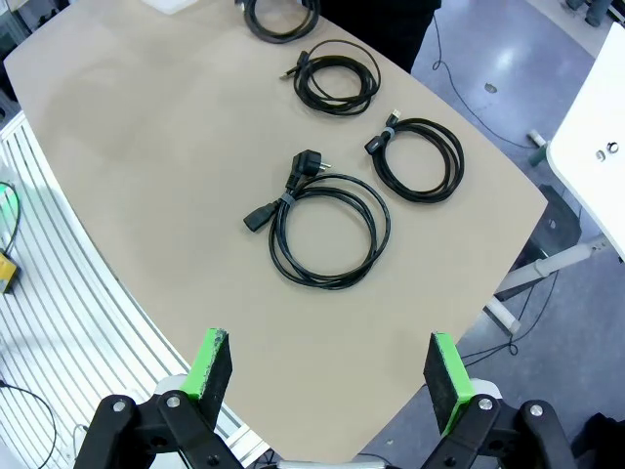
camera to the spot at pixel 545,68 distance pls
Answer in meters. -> 1.919 m.
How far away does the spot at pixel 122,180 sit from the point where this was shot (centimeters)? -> 50.5 cm.
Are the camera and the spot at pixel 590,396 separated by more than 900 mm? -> Yes.
